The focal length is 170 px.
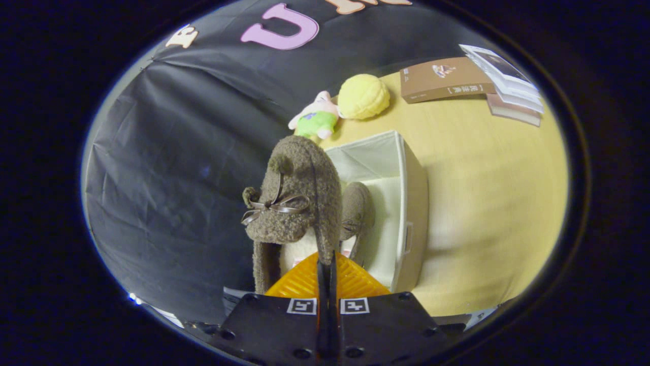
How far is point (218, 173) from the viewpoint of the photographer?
0.687 metres

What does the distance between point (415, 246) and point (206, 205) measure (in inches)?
33.03

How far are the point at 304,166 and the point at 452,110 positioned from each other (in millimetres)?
404

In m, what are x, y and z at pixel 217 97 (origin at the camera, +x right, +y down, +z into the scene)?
(-0.578, -0.545, 0.588)

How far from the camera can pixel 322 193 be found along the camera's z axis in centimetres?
14.0

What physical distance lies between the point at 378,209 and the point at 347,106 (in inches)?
12.76

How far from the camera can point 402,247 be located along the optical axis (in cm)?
13.8

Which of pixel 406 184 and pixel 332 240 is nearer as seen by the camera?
pixel 332 240

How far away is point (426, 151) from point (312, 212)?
30.7cm

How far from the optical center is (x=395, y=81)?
447 millimetres

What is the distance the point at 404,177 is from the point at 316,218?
104 millimetres

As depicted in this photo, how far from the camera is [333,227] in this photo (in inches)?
5.37

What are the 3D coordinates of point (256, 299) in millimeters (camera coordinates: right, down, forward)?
(-37, 65, 62)

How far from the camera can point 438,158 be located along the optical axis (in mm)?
285

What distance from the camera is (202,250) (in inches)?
23.84

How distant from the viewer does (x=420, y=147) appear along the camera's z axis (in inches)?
12.68

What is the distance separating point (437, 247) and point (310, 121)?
510 millimetres

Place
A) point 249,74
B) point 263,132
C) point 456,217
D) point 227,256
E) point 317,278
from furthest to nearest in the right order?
point 263,132
point 227,256
point 249,74
point 456,217
point 317,278

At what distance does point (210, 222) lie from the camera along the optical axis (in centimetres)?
65.3

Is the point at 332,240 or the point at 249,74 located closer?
the point at 332,240

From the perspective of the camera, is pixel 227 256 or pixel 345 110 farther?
pixel 227 256

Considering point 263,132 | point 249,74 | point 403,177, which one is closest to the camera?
point 403,177

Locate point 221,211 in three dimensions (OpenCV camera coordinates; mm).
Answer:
(-529, 124, 694)
